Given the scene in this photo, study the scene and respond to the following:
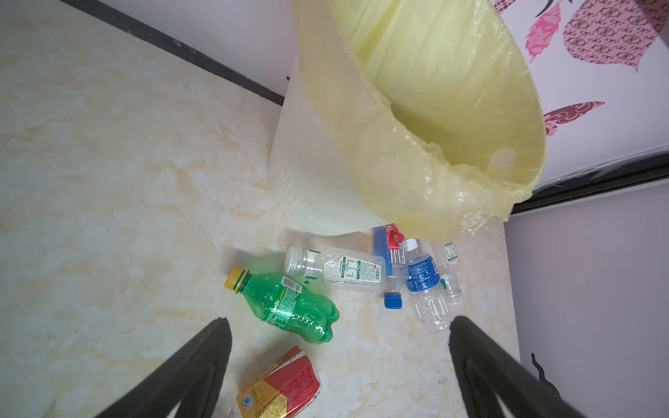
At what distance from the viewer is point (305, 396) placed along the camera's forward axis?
0.949ft

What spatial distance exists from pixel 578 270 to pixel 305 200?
698 millimetres

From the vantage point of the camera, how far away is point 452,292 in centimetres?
46.6

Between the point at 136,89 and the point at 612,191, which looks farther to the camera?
the point at 612,191

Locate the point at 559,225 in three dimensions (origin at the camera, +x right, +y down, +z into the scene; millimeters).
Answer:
(591, 67, 623)

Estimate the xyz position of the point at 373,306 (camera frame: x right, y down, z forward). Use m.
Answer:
(0.064, 0.184, 0.427)

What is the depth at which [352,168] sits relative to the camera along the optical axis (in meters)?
0.179

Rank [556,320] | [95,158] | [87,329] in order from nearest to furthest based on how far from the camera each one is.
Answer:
[87,329] < [95,158] < [556,320]

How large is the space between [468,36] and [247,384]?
516mm

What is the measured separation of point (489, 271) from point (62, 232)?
2.624 feet

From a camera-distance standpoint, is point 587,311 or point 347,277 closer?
point 347,277

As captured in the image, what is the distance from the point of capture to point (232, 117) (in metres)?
0.408

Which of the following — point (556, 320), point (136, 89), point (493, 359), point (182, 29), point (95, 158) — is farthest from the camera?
point (556, 320)

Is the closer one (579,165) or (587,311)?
(587,311)

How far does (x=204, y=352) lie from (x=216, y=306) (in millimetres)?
291

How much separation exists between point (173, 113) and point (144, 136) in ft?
0.175

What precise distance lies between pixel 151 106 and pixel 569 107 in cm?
72.9

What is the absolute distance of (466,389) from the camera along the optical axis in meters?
0.084

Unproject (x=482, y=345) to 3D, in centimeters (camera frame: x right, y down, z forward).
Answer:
(4.6, 4.4, 7.5)

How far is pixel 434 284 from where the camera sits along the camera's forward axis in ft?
1.394

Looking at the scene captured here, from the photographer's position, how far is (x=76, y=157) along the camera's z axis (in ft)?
0.984

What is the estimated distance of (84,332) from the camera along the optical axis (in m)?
0.262

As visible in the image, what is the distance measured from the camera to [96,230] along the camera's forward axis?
0.949 feet
